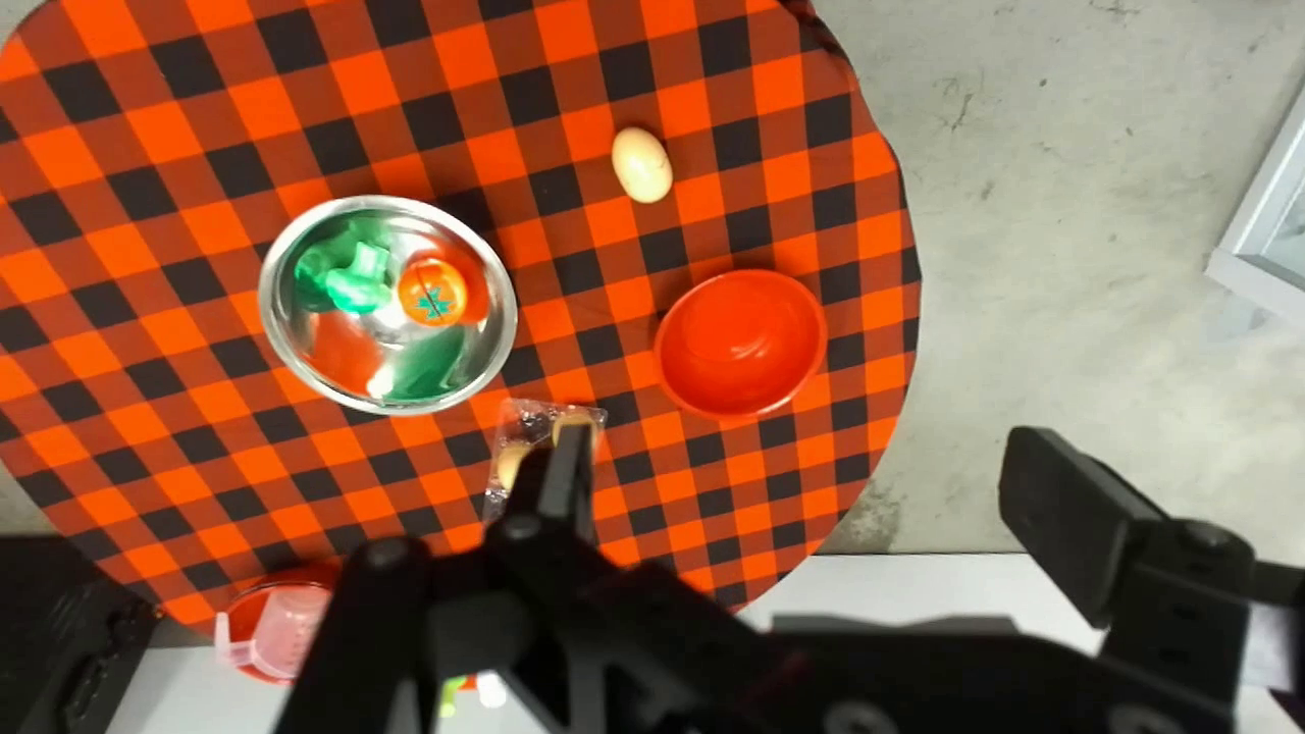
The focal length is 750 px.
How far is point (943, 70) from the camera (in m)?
1.293
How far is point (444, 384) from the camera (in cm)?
65.6
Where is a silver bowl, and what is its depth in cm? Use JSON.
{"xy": [397, 346], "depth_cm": 67.2}
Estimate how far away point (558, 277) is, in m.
0.687
